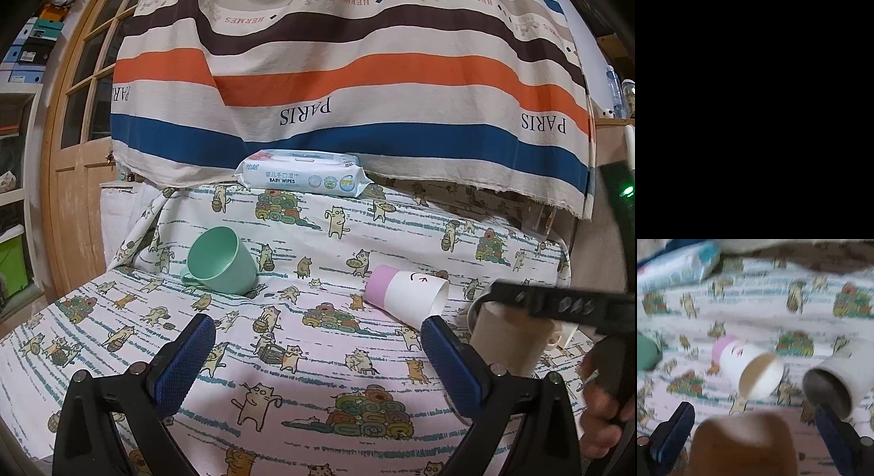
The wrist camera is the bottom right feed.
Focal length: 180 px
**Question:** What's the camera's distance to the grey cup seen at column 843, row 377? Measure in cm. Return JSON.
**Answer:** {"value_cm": 18.0}

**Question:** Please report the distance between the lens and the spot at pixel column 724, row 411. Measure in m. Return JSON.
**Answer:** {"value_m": 0.259}

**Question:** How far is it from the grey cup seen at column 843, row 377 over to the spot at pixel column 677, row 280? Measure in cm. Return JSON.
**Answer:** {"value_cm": 32.0}

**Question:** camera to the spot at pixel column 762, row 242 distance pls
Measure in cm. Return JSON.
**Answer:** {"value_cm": 29.2}

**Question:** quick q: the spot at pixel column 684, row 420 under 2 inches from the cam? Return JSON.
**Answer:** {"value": false}

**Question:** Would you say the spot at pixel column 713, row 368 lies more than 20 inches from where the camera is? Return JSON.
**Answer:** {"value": false}

